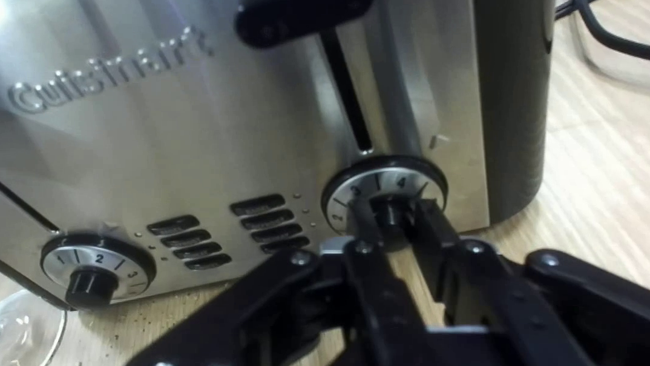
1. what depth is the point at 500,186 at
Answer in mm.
I'd say 182 mm.
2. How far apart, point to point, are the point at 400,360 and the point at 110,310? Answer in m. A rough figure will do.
That's roughly 0.23 m.
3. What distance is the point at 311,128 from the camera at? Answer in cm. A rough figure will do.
I'd say 15 cm.
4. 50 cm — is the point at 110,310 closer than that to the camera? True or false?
True
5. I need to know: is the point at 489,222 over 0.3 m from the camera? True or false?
False
